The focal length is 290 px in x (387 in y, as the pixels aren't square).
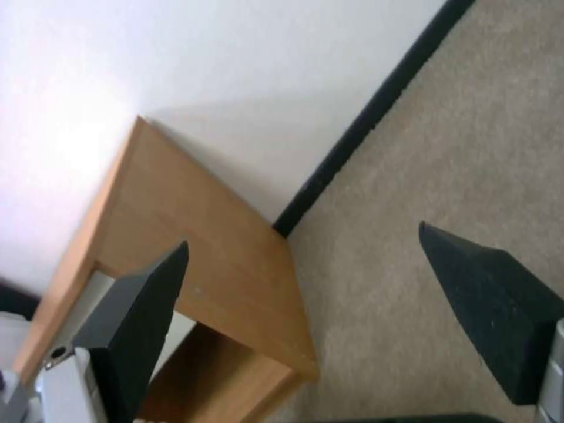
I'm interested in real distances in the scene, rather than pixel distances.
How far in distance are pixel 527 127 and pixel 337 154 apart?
0.374 metres

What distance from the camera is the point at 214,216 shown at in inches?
23.24

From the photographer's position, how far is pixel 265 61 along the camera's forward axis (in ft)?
1.965

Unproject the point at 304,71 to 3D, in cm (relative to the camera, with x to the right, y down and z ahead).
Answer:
(4.6, -22.6, 62.6)

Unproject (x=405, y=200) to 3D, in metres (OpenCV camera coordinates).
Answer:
(0.250, -0.014, 0.586)

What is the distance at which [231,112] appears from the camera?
24.84 inches

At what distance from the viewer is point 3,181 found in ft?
1.946

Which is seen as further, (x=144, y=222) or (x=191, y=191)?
(x=191, y=191)

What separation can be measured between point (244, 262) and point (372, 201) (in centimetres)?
30.2

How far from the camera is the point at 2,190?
0.599 meters

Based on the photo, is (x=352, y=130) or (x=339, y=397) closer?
(x=339, y=397)

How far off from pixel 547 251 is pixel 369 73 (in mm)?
421

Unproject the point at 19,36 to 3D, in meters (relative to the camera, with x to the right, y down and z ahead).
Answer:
(-0.459, -0.224, 0.494)

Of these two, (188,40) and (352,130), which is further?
(352,130)

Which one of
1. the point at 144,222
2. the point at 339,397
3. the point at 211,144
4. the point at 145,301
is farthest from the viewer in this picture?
the point at 211,144

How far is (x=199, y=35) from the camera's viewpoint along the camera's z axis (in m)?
0.551

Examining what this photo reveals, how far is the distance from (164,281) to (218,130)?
0.567m

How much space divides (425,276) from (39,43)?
75.0 centimetres

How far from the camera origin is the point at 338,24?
0.596 metres

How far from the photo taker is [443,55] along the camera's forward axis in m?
0.644

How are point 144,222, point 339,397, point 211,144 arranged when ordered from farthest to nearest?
point 211,144, point 339,397, point 144,222

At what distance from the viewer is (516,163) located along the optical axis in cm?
46.1

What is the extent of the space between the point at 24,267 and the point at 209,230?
515 mm
